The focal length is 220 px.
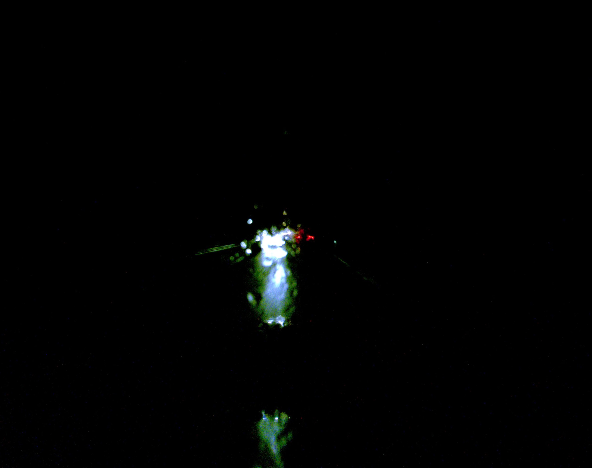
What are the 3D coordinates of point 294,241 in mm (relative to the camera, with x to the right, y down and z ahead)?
(-820, 1215, 31203)

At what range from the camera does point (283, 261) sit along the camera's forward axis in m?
11.8

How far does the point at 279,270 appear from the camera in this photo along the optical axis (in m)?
8.83

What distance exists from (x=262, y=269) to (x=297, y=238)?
22.1 metres

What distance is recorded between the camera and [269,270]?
28.6 feet

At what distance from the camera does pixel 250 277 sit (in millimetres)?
7350

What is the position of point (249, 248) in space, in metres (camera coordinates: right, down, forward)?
(-5.18, 1.64, 22.70)

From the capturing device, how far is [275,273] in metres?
7.99

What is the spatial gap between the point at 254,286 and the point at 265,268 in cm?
308

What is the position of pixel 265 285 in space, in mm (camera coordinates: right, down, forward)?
(-1030, 1527, 6483)

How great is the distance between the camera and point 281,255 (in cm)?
1422

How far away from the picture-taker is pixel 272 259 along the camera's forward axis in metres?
12.3

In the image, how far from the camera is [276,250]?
1009 inches

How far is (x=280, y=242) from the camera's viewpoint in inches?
1018
